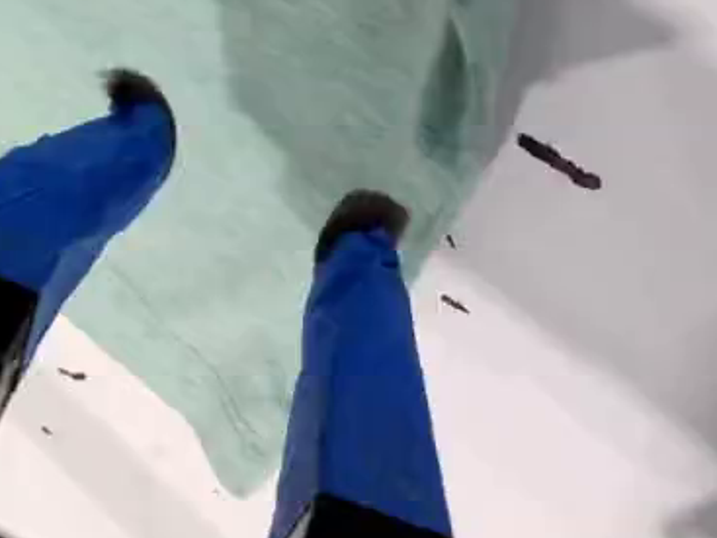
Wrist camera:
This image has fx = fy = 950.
distance from camera to the surface at x=663, y=403 ... 19 cm
distance from camera to the surface at x=706, y=364 ... 18 cm
depth of the surface at x=637, y=202 ... 17 cm
nearer item, the surface at x=684, y=331 vs the surface at x=676, y=2 ... The surface at x=676, y=2
range to the surface at x=473, y=114 ... 18 cm
the surface at x=530, y=323 camera distance ... 20 cm
